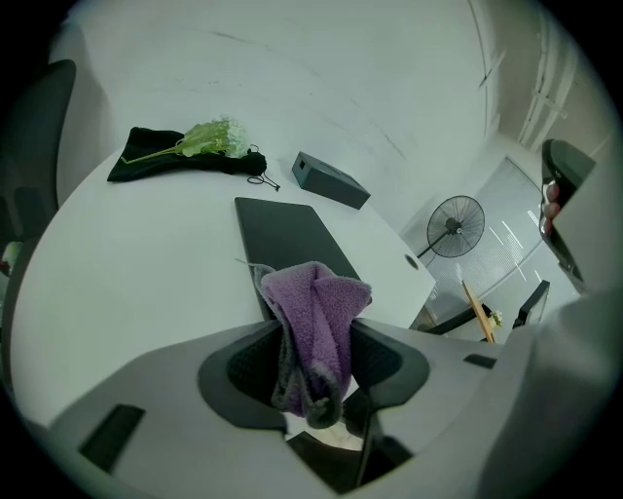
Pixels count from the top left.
[INFO] camera depth of the spot at (x=297, y=351): 0.089 m
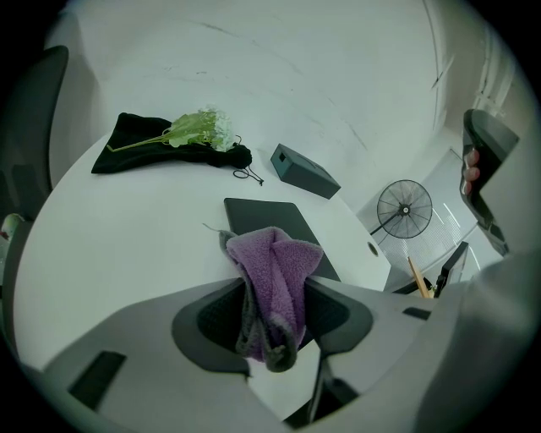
[INFO] camera depth of the spot at (x=192, y=213): 0.156 m
